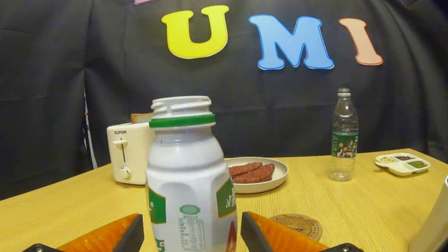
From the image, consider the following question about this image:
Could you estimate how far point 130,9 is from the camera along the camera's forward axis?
757 mm

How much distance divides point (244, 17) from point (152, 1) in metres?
0.466

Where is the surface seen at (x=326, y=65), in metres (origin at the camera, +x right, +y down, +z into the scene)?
(0.421, -0.279, 0.700)

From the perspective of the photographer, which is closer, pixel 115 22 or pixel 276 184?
pixel 276 184

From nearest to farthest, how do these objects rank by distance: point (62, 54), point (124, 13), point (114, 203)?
1. point (114, 203)
2. point (62, 54)
3. point (124, 13)

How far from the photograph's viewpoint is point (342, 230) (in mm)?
208

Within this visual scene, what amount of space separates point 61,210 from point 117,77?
0.671m

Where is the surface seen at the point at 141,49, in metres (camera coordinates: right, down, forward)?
(-0.347, -0.393, 0.764)

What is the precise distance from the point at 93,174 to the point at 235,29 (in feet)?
2.590

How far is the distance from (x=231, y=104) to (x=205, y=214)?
664mm

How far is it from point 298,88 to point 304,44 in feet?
0.721

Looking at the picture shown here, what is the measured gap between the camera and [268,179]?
37.8 centimetres

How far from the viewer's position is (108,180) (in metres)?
0.423

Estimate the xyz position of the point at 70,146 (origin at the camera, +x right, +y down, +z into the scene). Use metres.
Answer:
(-0.641, 0.093, 0.655)

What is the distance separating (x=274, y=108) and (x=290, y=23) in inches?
17.07

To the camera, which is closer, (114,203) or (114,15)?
(114,203)

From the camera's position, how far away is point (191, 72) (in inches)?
29.82

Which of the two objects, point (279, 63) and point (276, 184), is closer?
point (276, 184)

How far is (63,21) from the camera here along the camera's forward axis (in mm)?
532

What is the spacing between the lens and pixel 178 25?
2.480 ft

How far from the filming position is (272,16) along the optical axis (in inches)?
28.05

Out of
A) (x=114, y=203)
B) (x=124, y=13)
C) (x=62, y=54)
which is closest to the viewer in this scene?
(x=114, y=203)

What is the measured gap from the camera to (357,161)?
1.497 feet
